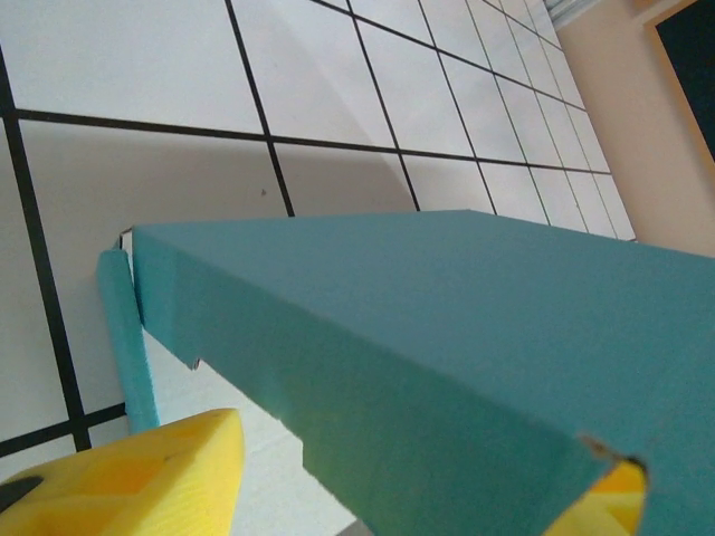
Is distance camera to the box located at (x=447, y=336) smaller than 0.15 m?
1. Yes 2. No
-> 1.
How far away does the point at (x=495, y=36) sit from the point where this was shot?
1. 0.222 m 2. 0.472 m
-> 2.
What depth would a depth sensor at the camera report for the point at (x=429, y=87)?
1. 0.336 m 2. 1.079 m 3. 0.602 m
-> 1.
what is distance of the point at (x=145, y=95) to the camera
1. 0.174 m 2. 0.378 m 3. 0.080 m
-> 1.
